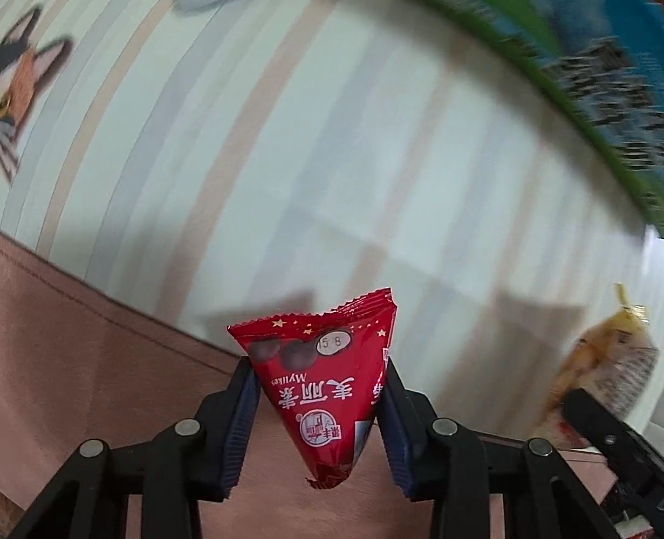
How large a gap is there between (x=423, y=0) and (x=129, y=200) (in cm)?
19.0

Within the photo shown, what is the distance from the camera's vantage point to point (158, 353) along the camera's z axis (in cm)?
13.8

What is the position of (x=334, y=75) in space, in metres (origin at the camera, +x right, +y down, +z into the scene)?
(0.002, -0.091, 0.137)

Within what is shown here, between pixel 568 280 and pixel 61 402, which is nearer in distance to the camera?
pixel 61 402

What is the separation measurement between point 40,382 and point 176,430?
5.65 inches

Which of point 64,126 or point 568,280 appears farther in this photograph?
point 568,280

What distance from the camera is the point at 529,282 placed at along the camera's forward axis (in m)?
0.164

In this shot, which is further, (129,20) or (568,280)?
(568,280)

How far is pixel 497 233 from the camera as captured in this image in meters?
0.156

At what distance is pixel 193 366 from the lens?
0.141 meters

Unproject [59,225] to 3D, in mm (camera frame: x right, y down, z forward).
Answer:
(-133, -23, 121)

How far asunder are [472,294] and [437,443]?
10.8 cm

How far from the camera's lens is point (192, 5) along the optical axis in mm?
116

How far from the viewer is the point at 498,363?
0.547 feet

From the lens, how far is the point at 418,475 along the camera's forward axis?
0.059m

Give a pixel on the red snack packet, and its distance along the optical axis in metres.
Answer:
(319, 400), 0.083 metres

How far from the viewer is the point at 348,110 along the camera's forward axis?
0.139 meters

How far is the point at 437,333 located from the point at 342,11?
172mm
